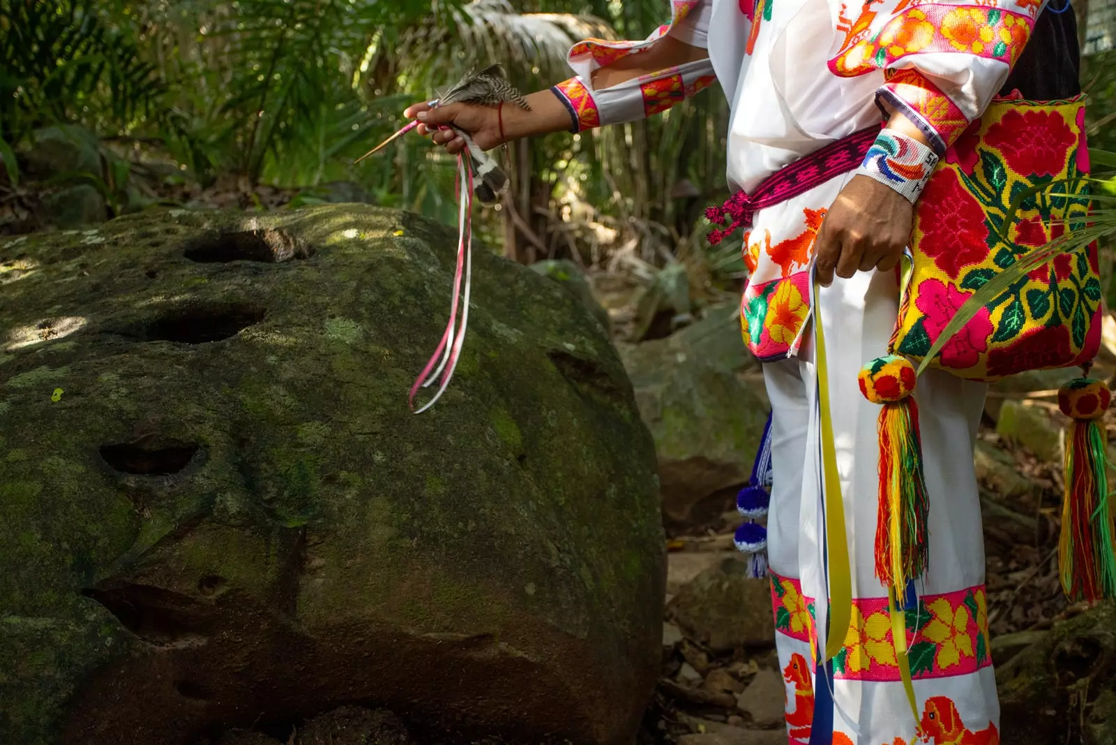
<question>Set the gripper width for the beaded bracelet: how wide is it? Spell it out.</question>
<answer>Six centimetres.</answer>
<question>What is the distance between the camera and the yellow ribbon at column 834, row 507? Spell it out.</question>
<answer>One hundred seventy-six centimetres.</answer>
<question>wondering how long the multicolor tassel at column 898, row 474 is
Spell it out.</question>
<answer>Twenty-seven centimetres.</answer>
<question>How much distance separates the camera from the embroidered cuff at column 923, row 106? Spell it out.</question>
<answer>One hundred seventy-one centimetres.</answer>
